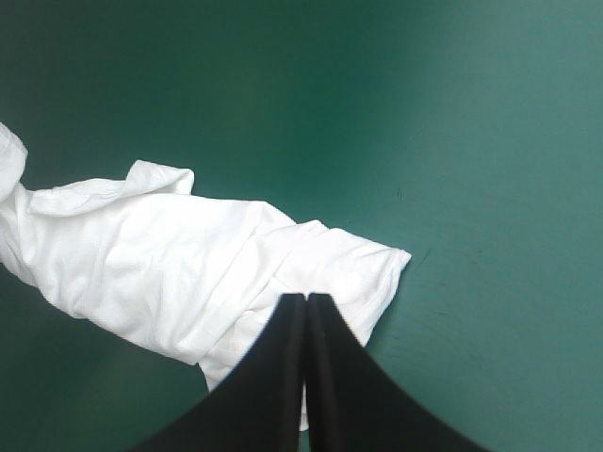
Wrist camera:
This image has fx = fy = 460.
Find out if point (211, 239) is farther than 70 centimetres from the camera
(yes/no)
no
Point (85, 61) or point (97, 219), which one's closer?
point (97, 219)
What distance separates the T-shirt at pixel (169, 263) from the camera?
38.9 centimetres
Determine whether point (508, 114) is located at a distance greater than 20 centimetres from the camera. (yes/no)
yes
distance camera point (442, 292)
34.3 centimetres
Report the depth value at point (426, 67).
41.6 centimetres
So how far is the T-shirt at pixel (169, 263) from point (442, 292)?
21.9 centimetres
